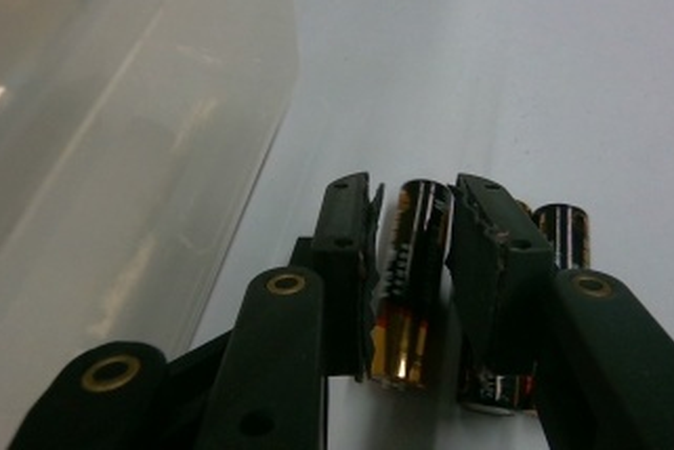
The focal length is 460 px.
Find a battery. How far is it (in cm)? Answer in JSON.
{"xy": [408, 303], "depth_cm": 9.3}
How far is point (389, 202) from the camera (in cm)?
12.3
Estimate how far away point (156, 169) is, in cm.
13.4
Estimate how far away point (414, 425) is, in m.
0.100
